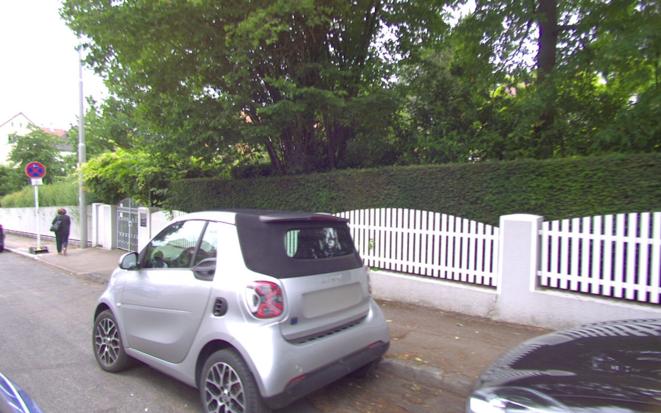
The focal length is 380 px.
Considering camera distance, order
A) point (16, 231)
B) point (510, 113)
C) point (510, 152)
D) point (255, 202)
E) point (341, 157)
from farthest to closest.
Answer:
point (16, 231) > point (341, 157) > point (255, 202) > point (510, 113) > point (510, 152)

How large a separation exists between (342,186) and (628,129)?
4.37 metres

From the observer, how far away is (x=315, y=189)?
24.4ft

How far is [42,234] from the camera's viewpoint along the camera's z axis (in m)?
19.6

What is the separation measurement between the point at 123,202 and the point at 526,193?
13.0 metres

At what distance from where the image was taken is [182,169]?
1261 cm

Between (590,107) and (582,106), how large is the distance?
0.11 m

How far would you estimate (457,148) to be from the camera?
23.0 ft

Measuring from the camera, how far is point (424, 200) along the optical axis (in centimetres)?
602

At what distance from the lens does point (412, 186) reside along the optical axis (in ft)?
20.1

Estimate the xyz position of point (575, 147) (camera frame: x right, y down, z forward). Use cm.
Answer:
(389, -91, 619)

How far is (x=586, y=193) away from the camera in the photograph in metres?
4.74

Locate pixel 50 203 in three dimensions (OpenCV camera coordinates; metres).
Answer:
(-13.76, -0.12, 18.69)

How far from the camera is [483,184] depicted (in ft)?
18.0

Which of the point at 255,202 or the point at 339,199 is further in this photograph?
the point at 255,202

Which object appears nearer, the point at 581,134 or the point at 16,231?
the point at 581,134

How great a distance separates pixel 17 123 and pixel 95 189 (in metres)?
82.7

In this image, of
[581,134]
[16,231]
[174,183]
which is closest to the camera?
[581,134]

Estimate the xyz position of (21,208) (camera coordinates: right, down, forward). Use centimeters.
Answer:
(-1856, 12, 2279)

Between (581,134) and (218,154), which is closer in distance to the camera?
(581,134)

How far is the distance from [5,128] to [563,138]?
95.4 metres

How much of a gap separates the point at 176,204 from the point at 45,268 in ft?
14.9

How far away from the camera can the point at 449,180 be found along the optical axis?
5.76 meters
